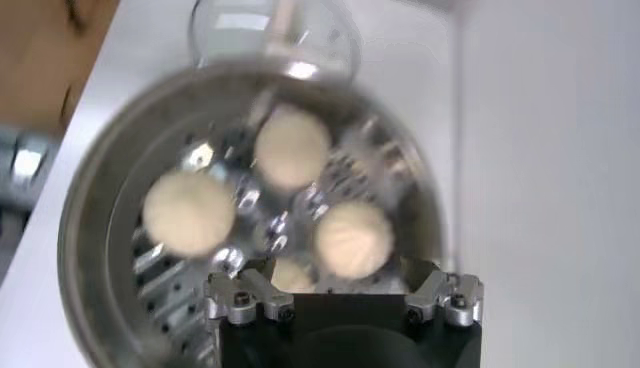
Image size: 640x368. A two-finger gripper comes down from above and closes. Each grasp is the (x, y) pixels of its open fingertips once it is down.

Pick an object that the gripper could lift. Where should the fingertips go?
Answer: [[144, 246], [235, 184]]

